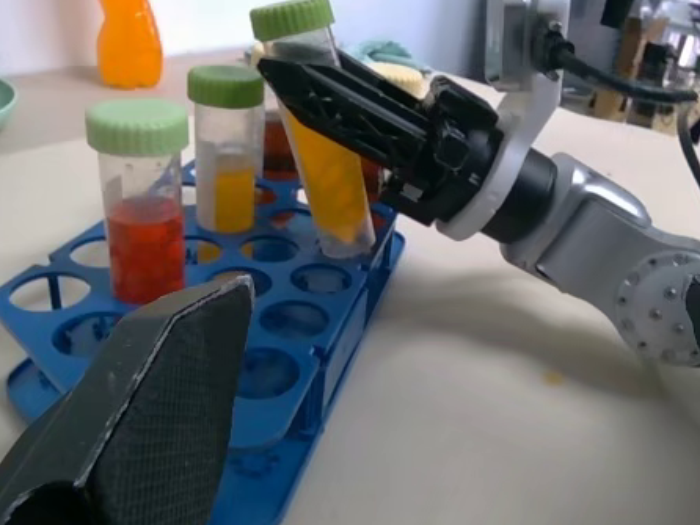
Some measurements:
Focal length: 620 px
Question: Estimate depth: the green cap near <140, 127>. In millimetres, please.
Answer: approx. 205 mm

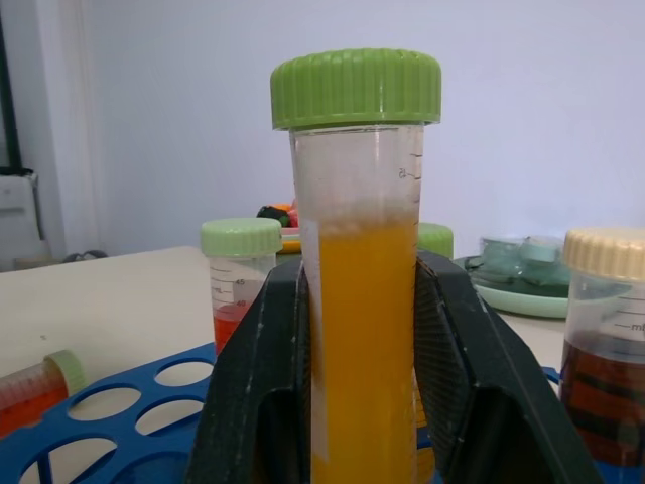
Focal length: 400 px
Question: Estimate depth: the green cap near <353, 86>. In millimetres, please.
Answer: approx. 65 mm

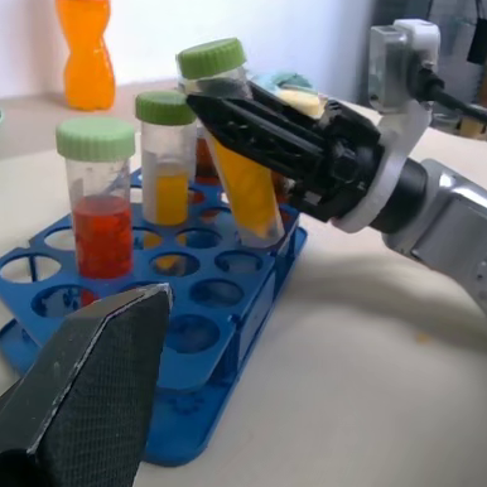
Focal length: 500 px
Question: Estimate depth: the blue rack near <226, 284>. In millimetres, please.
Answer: approx. 259 mm

